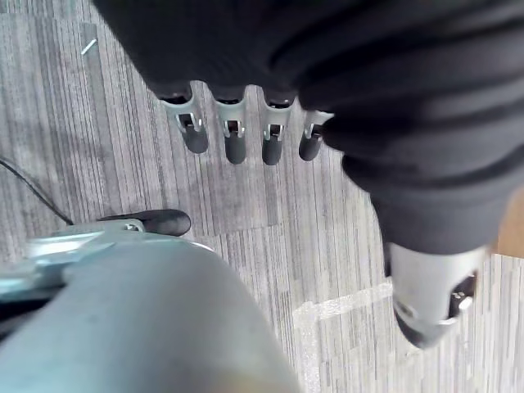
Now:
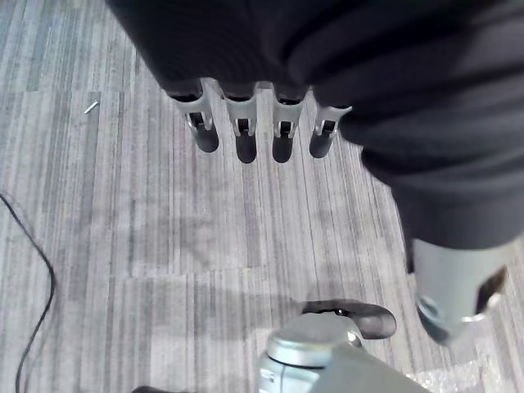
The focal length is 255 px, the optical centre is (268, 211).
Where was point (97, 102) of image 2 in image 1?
[95, 40]
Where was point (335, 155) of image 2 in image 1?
hidden
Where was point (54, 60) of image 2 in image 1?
out of view
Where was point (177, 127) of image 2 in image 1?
hidden
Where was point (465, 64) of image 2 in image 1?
on the gripper
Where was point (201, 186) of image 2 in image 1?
hidden
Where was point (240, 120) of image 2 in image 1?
on the gripper
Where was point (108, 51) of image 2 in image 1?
out of view
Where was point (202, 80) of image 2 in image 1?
on the gripper
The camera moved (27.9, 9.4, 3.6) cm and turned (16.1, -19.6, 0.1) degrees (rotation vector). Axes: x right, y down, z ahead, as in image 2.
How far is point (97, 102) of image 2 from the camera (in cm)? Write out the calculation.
Same point in image 1: (95, 40)
Lens distortion: small
Corrected for the turn = (95, 40) rotated by (-16.1, 19.6, -0.1) degrees = (214, 145)
Shift in x = 214 - 97 = 117 px
Pixels from centre = 214 - 268 = -54 px
Depth = (focal length × move right - pixels from centre × move ahead) / shift = (255 × 27.9 - (-54) × 3.6) / 117 = (7114.5 - (-194.4)) / 117 = 7308.9 / 117 = 62.5 cm
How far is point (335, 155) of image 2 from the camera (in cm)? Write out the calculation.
Same point in image 1: hidden, so can't triangulate
Depth by eye ≈ 69.6 cm
